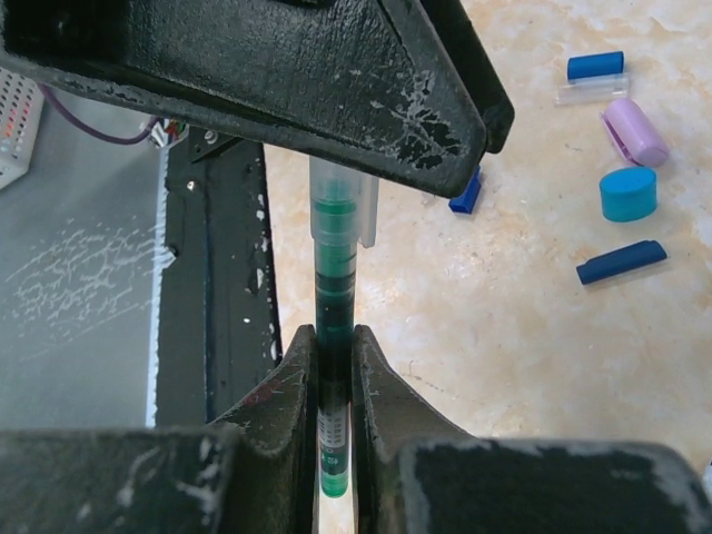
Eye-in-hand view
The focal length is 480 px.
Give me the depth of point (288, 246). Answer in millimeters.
Around 385 millimeters.
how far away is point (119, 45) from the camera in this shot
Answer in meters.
It's roughly 0.084 meters from the lens.
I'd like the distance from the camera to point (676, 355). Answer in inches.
I'd estimate 9.1 inches.
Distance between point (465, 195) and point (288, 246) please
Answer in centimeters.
Around 14.8 centimeters, point to point.
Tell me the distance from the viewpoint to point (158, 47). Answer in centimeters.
Close to 8.3 centimeters.
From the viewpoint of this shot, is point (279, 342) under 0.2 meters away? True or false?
False
